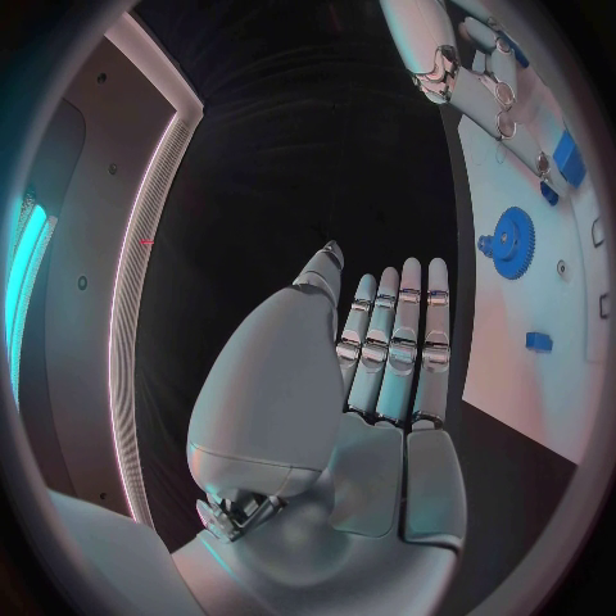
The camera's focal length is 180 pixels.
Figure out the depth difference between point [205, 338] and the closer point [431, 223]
Approx. 20.4 centimeters
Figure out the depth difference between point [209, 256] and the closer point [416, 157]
Approx. 22.6 centimeters
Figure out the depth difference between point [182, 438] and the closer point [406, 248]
Approx. 17.1 centimeters
